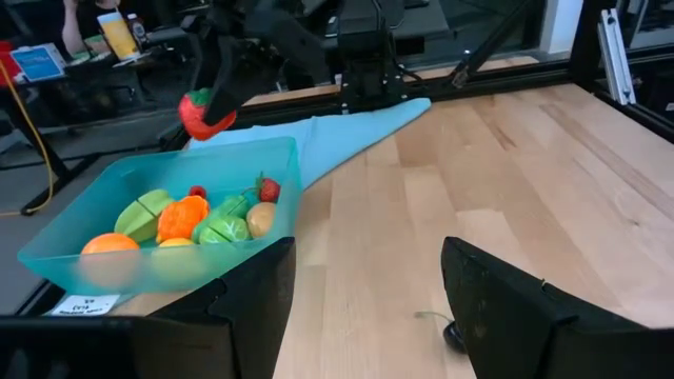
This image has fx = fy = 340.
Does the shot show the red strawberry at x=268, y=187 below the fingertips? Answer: no
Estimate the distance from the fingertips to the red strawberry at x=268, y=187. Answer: 32.1cm
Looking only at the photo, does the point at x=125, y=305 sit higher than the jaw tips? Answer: no
